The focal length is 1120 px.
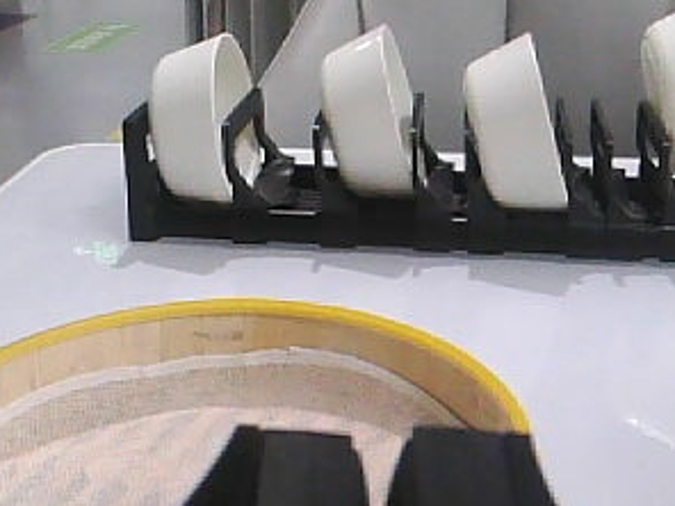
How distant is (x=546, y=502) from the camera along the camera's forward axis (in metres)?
0.102

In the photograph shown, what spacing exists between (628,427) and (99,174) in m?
0.489

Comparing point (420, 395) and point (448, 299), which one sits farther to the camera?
point (448, 299)

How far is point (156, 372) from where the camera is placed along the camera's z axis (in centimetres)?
48.1

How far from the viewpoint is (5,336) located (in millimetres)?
600

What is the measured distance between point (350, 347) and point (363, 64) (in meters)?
0.282

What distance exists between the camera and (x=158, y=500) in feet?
1.365

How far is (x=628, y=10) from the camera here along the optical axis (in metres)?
0.990

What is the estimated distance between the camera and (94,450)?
0.445 meters

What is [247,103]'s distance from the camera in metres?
0.770

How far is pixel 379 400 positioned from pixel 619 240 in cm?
28.1

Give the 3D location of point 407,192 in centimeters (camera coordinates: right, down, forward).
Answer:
(4.5, -3.9, 71.2)

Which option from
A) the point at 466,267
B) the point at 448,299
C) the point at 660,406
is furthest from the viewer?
the point at 466,267

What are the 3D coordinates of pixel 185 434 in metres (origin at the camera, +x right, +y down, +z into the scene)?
(-0.061, 0.074, 0.456)

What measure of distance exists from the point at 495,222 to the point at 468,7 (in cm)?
38.9

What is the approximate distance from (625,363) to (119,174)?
0.443 metres

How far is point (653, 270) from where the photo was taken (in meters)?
0.679

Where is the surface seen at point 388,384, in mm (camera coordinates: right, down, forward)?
(21, 54, 461)

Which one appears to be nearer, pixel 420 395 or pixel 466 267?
pixel 420 395

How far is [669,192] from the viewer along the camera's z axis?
27.52 inches

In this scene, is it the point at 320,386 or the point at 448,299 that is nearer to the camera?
the point at 320,386

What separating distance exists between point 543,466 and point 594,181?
32.9cm

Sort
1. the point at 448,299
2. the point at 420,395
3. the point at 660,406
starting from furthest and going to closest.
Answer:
the point at 448,299 > the point at 660,406 > the point at 420,395
